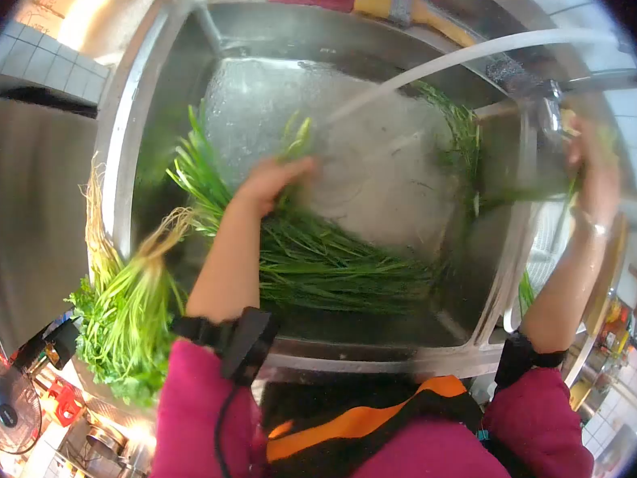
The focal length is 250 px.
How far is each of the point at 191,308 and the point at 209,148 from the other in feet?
0.787

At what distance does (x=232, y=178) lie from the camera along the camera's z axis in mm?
342

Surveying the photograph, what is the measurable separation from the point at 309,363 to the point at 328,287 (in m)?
0.118

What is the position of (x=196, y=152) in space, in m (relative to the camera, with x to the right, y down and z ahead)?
(-0.185, -0.136, 0.331)

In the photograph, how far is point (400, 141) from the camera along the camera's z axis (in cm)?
39.2

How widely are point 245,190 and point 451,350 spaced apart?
396 millimetres

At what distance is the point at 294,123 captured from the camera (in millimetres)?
340

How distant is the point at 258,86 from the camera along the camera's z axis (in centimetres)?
32.4

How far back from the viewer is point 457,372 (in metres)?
0.325

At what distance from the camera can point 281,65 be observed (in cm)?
31.8

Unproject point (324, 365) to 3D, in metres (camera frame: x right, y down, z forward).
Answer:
(0.009, 0.163, 0.292)

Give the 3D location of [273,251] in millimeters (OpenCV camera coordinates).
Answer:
(-66, 19, 363)

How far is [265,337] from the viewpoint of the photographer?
0.200 metres

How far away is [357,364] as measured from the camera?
0.300 meters

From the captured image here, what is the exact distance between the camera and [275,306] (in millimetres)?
366
